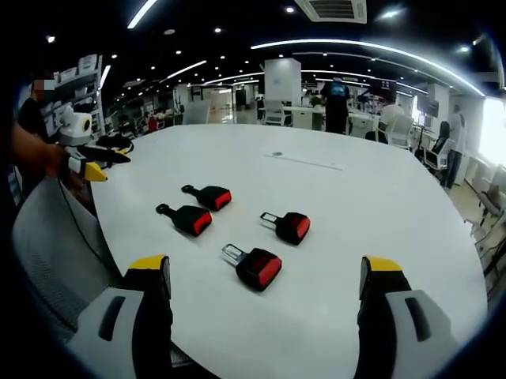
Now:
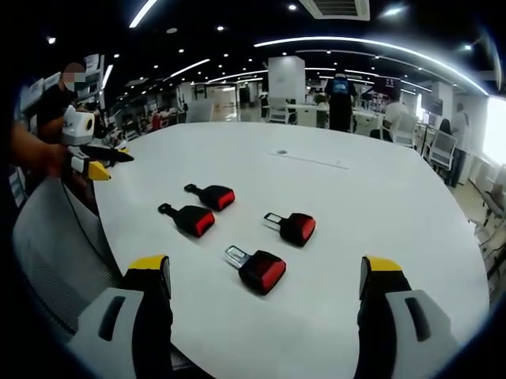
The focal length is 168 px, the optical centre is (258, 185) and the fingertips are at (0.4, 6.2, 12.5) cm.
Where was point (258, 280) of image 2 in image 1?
[255, 277]
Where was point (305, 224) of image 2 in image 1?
[300, 223]
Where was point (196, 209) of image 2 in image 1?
[194, 209]
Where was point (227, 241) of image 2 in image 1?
[224, 239]
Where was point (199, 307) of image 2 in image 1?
[198, 305]
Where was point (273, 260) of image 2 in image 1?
[269, 258]
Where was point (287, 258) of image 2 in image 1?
[283, 256]
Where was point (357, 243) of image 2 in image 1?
[352, 242]
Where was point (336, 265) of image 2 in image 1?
[331, 263]
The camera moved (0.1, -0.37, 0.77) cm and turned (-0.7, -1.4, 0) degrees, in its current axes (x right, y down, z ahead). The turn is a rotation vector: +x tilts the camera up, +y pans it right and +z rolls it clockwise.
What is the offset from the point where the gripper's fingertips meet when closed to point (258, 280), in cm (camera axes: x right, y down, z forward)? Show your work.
In image 1: (255, 277)
Lens distortion: too large to triangulate
Estimated depth ~ 18.0 cm
Right of the camera ~ 0.0 cm
Down from the camera ~ 11.6 cm
Offset = (right, down, depth) - fingertips = (0.0, 11.6, 18.0) - (0.4, 6.2, 12.5) = (-0.4, 5.4, 5.5) cm
Between the fingers? no
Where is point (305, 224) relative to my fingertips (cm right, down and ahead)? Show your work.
In image 1: (300, 223)
Lens distortion: small
Without the rotation = (300, 223) rotated by (0.7, 1.4, 0) degrees = (304, 221)
Disparity in y = 221 - 224 = -3 px, too small to triangulate
Estimated depth ~ 26.0 cm
Right of the camera ~ 7.7 cm
Down from the camera ~ 6.4 cm
Offset = (right, down, depth) - fingertips = (7.7, 6.4, 26.0) - (0.4, 6.2, 12.5) = (7.3, 0.2, 13.5) cm
Between the fingers? no
